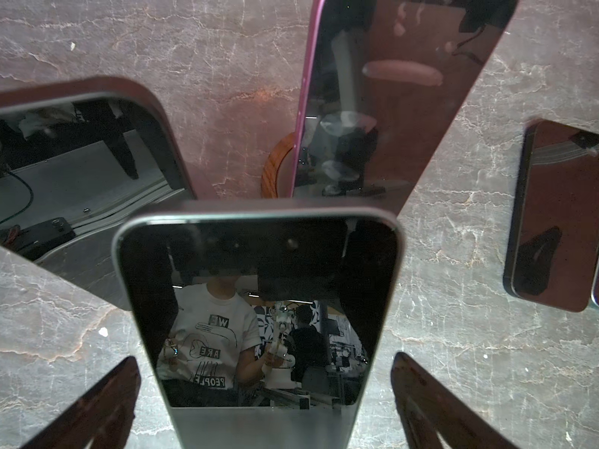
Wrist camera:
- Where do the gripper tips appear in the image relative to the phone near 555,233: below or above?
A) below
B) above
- A
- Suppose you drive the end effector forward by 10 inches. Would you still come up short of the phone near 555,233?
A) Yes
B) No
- B
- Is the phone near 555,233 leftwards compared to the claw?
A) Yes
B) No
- B
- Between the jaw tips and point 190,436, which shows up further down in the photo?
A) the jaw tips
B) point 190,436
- B
